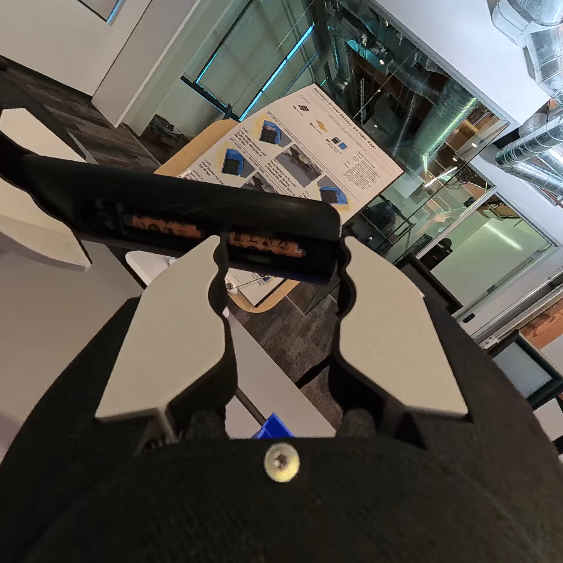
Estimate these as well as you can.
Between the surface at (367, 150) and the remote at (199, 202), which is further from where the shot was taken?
I'd go with the surface at (367, 150).
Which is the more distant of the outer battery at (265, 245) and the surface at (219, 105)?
Farther: the surface at (219, 105)
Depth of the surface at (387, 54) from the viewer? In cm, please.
That's 359.7 centimeters.
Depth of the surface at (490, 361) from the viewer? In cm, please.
Roughly 7.3 centimeters from the viewpoint.
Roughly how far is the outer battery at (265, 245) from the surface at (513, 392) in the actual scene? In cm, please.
Just about 10.2 centimeters.
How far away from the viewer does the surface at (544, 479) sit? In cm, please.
5.4 centimeters from the camera.
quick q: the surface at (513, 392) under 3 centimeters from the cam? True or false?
false
